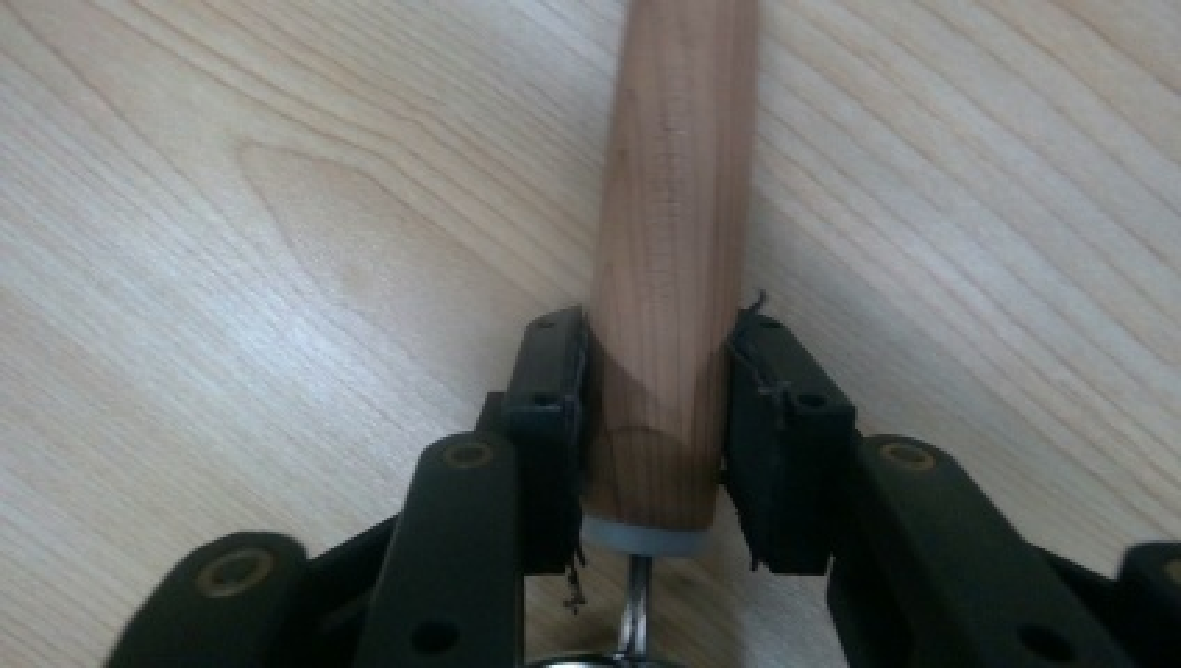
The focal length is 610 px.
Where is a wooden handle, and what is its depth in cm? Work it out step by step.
Location: (683, 126)
Edges: (599, 252), (740, 268)
Apparent size = sqrt((740 - 599)^2 + (268 - 252)^2) = 142 px
True size: about 2.1 cm
Depth = focal length * true size / apparent size = 610 * 2.1 / 142 = 9.0 cm
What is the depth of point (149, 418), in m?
0.116
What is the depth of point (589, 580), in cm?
9.8
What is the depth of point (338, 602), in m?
0.064
